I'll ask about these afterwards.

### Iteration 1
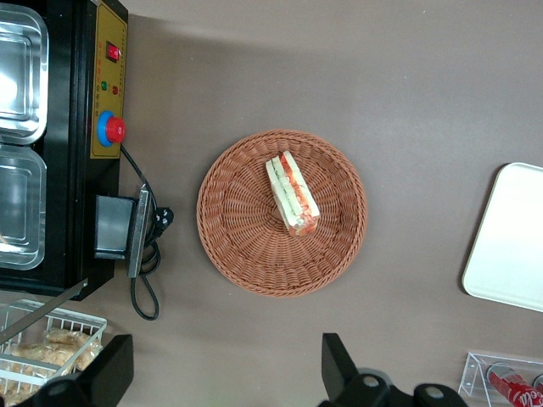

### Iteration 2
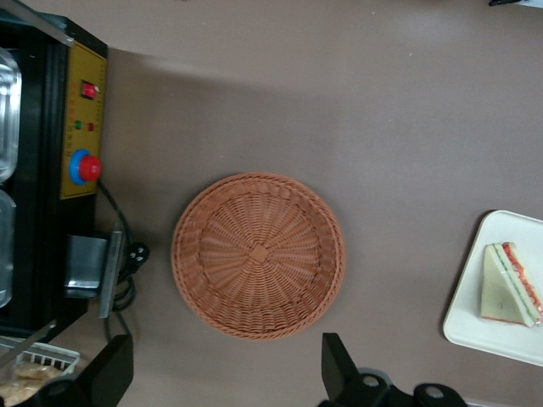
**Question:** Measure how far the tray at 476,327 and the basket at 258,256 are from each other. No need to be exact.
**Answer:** About 0.44 metres apart.

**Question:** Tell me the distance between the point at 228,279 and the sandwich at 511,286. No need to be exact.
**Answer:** I'd say 0.48 metres.

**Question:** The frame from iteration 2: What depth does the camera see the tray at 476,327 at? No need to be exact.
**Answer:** Its depth is about 0.62 metres.

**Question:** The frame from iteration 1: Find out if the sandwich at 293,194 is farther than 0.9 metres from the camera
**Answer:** no

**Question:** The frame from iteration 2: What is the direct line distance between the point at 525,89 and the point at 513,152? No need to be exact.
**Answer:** Straight line: 0.11 metres.

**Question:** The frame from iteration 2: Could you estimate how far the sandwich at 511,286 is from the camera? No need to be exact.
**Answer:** 0.54 metres from the camera.

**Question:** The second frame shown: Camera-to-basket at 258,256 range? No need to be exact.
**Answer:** That's 0.59 metres.

